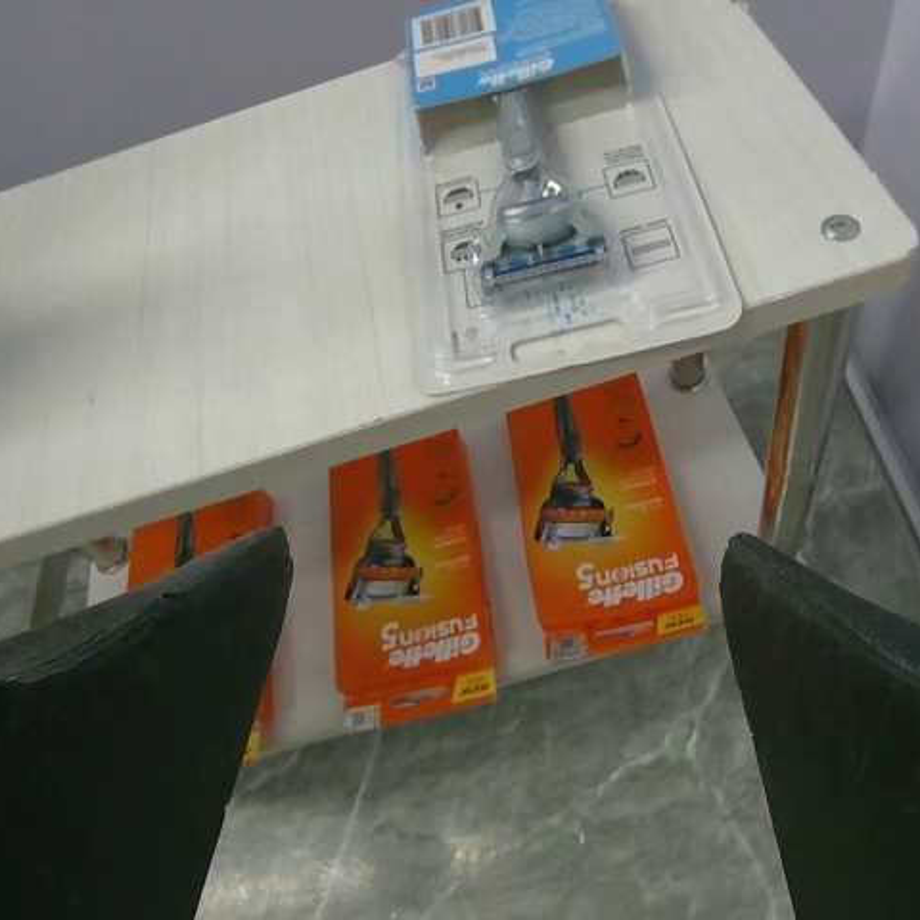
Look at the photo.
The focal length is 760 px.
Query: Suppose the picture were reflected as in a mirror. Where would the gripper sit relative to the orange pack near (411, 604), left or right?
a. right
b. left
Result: b
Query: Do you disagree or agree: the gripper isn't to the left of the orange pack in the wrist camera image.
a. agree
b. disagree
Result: a
